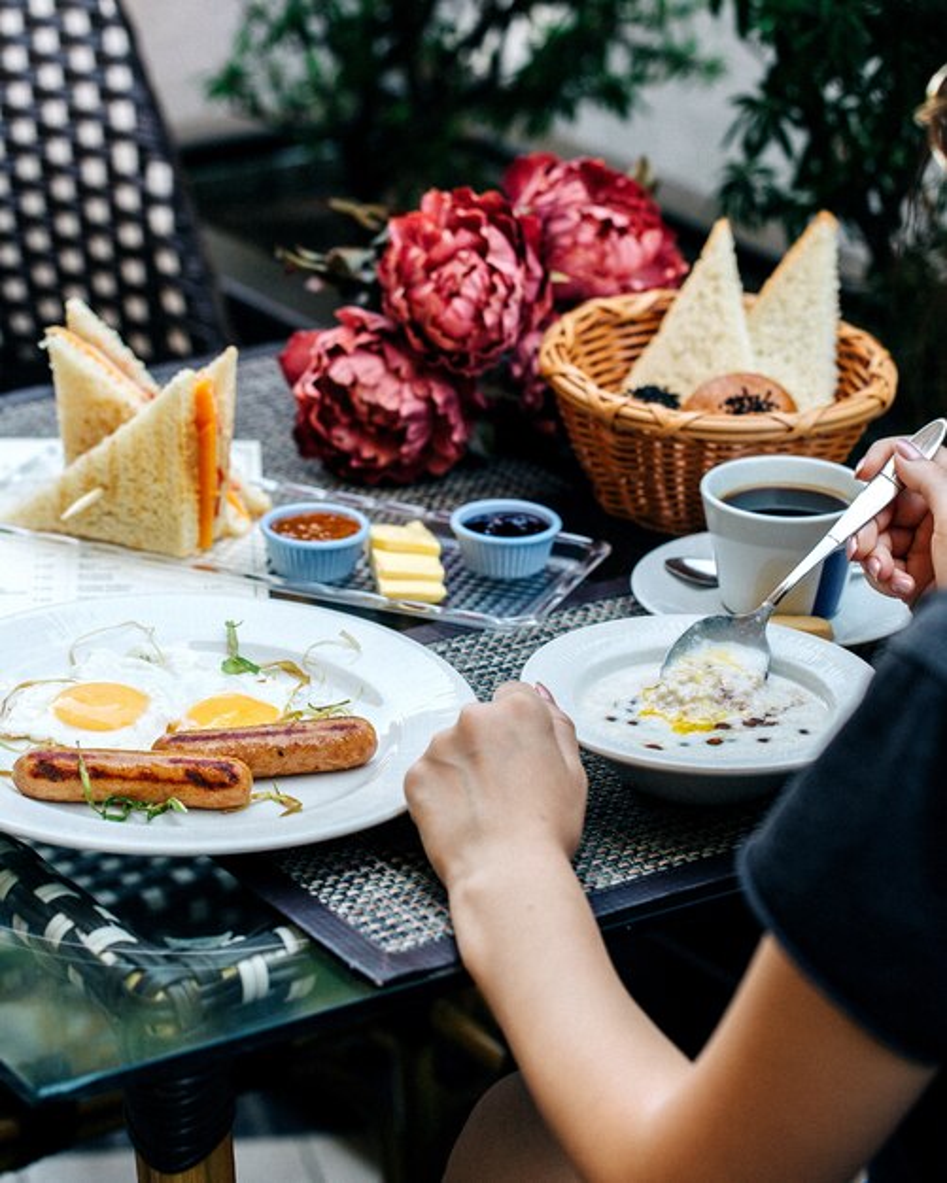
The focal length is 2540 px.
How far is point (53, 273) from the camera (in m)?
2.162
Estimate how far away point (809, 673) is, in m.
1.318
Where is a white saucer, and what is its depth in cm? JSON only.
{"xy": [704, 601], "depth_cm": 147.0}
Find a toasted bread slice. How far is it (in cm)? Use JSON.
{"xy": [802, 316], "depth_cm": 164.7}
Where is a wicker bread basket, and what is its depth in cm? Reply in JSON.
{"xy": [683, 441], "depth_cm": 150.9}
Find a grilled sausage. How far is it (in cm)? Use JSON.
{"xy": [133, 777], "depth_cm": 122.3}
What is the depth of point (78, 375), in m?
1.587
